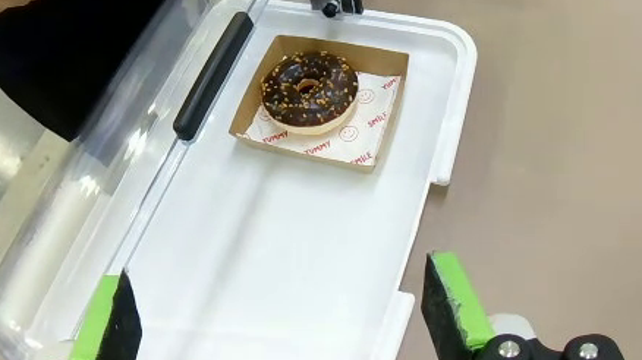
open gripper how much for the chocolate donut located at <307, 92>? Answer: around 9.0 cm
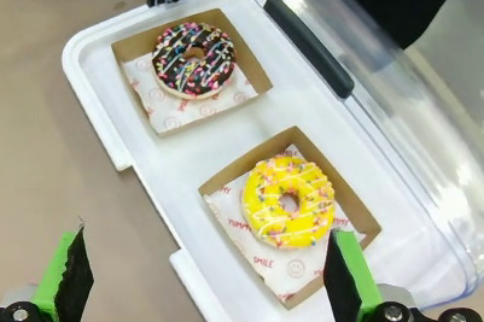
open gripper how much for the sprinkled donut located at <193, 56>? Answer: around 9.0 cm
